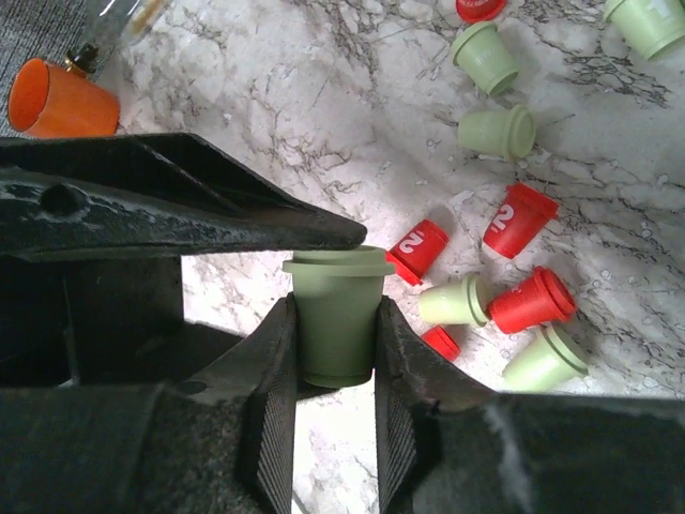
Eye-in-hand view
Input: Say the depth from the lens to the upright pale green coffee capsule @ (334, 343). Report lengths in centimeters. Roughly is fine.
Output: Seen from the camera, the upright pale green coffee capsule @ (334, 343) lies at a depth of 13 centimeters.
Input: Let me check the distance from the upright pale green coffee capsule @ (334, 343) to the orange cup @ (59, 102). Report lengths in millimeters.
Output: The upright pale green coffee capsule @ (334, 343) and the orange cup @ (59, 102) sit about 485 millimeters from each other.
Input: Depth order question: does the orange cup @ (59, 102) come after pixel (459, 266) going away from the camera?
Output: Yes.
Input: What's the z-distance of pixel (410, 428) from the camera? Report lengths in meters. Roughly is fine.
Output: Measured from the camera, pixel (410, 428) is 0.06 meters away.
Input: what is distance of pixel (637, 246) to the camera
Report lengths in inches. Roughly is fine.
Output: The range from the camera to pixel (637, 246) is 10 inches.
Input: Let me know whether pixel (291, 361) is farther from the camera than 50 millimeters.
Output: Yes.
